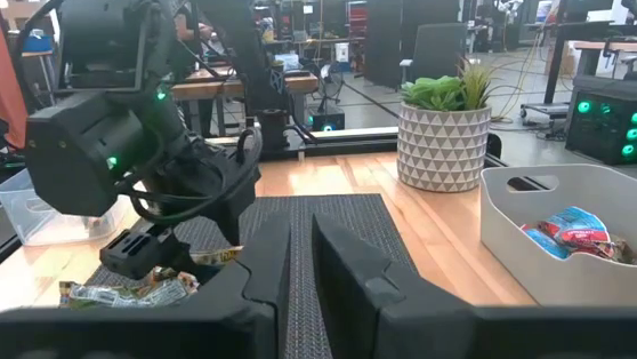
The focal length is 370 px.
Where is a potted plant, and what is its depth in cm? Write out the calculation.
Position in the image: (445, 110)
Edges: (439, 191), (450, 76)
Size in pixels = √((450 - 439)² + (191 - 76)²) = 116 px
Actual size ≈ 17.3 cm
Distance from the camera = focal length × actual size / size in pixels = 370 × 17.3 / 116 = 55.2 cm
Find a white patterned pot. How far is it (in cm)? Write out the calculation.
Position in the image: (443, 136)
Edges: (440, 191), (445, 113)
Size in pixels = √((445 - 440)² + (191 - 113)²) = 78 px
Actual size ≈ 12.0 cm
Distance from the camera = focal length × actual size / size in pixels = 370 × 12.0 / 78 = 56.9 cm
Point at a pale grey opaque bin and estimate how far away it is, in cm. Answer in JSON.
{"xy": [582, 280], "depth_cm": 27.7}
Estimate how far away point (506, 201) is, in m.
0.433
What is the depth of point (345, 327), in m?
0.080
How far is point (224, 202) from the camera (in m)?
0.315
